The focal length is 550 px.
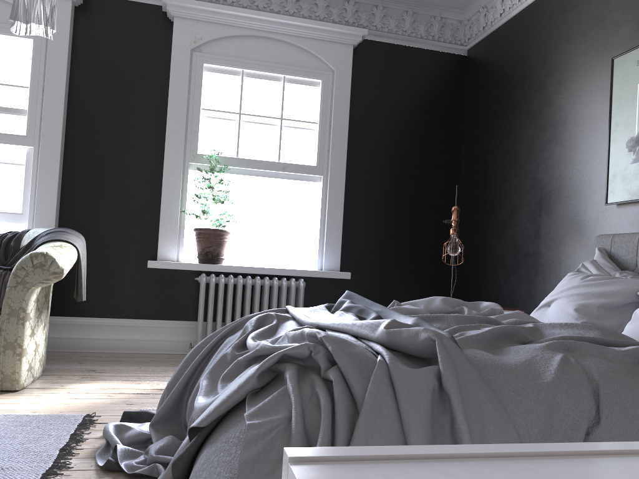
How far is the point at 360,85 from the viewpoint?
6019 mm

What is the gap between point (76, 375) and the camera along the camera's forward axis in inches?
168

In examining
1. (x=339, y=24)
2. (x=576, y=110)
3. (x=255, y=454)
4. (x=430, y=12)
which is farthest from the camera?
(x=430, y=12)

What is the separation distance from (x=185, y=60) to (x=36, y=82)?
1.38 m

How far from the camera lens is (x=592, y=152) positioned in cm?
423

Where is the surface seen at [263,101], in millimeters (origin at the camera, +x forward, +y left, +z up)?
(5679, 573, 1532)

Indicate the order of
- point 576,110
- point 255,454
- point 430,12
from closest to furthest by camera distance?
point 255,454
point 576,110
point 430,12

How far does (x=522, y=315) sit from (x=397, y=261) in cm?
312

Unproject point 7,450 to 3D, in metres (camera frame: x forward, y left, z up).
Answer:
(2.57, 1.45, -0.93)

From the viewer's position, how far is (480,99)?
19.6ft

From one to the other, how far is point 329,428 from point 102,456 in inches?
61.3

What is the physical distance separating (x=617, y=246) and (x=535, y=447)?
3990 mm

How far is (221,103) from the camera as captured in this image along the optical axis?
558 cm

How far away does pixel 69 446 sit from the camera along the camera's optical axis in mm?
2681

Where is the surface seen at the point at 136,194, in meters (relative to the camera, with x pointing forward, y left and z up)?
(5.45, 1.80, 0.55)

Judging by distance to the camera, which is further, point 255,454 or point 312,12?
point 312,12

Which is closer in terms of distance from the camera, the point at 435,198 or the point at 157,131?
the point at 157,131

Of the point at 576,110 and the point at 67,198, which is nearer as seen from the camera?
the point at 576,110

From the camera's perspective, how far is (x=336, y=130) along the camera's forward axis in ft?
19.0

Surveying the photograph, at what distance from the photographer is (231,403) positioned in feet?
5.75

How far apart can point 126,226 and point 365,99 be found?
2.84 meters

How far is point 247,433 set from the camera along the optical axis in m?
1.51

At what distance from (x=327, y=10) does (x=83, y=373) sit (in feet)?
14.1
